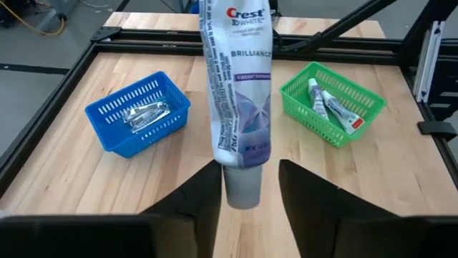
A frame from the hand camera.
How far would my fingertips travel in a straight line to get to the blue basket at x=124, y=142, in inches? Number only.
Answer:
12.0
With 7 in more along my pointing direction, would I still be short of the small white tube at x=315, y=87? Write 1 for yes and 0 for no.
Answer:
1
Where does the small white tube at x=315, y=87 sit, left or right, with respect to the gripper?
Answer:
right
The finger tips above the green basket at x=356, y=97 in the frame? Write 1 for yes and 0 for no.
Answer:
0
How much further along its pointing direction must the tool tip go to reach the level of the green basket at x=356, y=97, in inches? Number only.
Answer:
12.8
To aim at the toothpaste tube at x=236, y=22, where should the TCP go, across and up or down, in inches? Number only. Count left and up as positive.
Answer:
(0.3, 2.5)
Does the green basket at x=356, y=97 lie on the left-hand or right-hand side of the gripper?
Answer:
right
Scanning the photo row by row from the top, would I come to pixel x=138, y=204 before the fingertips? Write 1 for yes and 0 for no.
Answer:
0
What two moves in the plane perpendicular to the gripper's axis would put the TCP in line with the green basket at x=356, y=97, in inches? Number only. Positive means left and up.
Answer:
(-8.7, -1.3)
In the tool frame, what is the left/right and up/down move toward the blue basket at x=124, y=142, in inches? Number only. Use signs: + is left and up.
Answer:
(6.9, -3.3)
